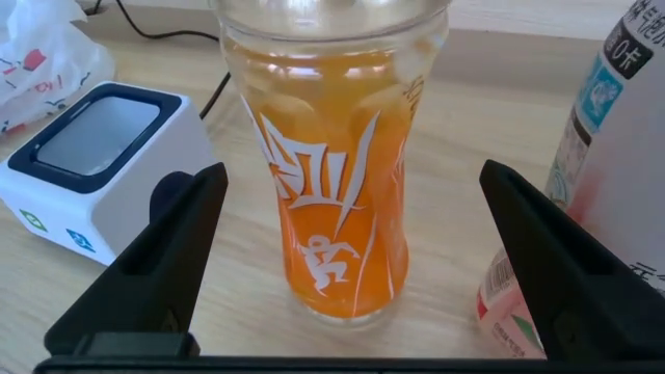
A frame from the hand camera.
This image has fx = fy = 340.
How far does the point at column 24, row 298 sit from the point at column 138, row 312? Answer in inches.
8.4 inches
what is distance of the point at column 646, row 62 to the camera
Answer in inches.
2.9 inches
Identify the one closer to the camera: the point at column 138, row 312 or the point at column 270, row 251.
the point at column 138, row 312
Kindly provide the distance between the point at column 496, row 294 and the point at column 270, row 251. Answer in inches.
5.2 inches
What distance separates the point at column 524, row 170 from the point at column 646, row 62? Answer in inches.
8.1 inches
